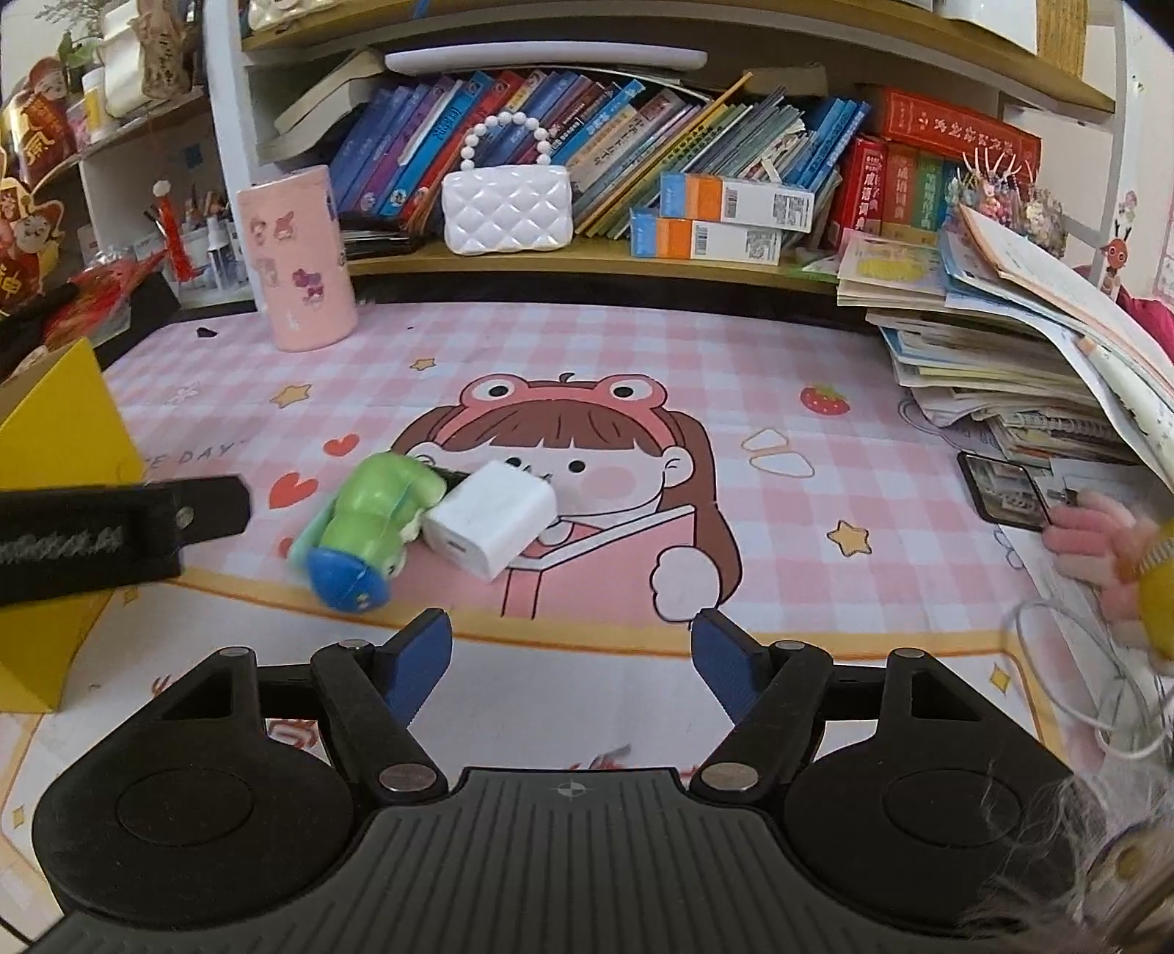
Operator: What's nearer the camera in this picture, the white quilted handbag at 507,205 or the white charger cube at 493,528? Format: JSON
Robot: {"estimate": "white charger cube"}
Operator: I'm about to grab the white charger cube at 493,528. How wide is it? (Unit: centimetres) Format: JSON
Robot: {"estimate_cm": 5.7}
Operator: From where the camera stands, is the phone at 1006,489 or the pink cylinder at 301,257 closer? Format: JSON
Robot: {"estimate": "phone"}
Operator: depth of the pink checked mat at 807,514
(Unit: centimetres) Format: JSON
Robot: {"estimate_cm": 27.3}
